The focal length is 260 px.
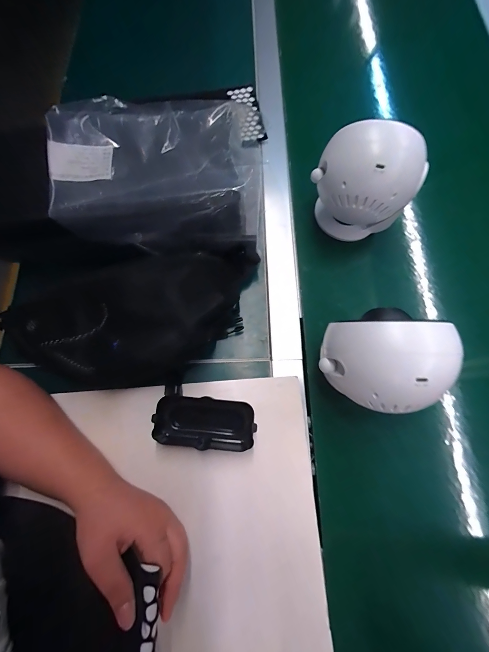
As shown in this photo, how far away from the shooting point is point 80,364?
30.8 centimetres

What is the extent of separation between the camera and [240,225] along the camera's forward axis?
0.307m

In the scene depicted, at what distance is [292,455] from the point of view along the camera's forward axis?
30.3 cm

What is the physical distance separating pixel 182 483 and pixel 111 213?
30.7 cm

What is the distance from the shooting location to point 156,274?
0.288 m

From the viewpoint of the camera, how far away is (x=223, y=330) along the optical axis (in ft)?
1.111

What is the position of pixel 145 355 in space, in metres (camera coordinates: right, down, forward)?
(-0.120, 0.036, 0.317)

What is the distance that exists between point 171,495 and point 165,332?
0.602ft

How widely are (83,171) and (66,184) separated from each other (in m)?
0.023

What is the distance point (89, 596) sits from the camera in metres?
0.274

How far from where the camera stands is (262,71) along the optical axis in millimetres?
454

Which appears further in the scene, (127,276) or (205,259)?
(205,259)

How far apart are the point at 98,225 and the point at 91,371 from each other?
17.0 centimetres

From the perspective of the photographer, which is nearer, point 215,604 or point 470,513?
point 215,604

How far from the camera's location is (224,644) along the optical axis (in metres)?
0.264

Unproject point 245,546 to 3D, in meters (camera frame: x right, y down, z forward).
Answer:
(0.001, 0.238, 0.280)

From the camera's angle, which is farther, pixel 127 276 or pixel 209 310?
pixel 209 310

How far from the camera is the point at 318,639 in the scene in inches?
10.15

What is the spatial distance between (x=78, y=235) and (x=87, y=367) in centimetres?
15.5

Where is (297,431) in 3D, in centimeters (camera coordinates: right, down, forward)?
(6.3, 12.5, 30.9)

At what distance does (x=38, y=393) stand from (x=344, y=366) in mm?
327
